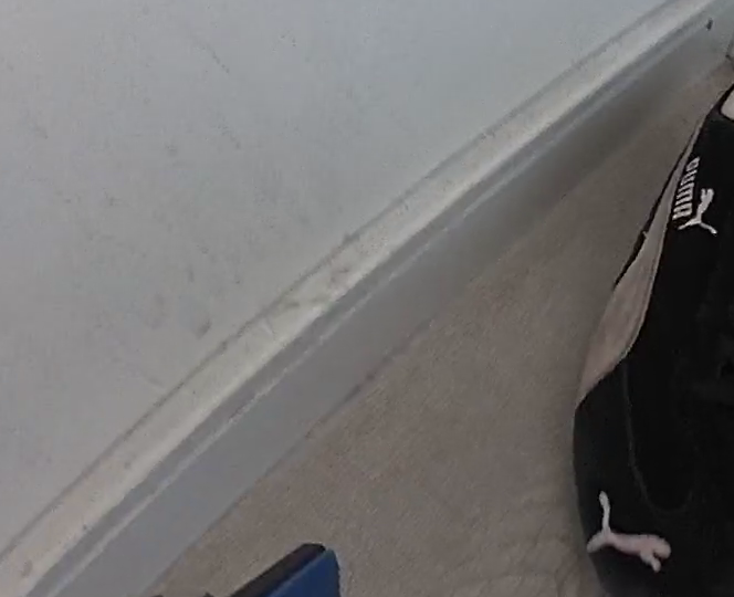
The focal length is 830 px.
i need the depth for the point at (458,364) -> Roughly 0.325 m.
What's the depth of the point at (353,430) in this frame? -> I'd say 0.312 m.
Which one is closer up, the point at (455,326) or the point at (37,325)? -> The point at (37,325), it seems.
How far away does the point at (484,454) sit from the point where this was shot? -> Close to 0.294 m.
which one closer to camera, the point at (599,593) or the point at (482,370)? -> The point at (599,593), I think.
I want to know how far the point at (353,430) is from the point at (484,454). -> Best guess: 0.052 m.
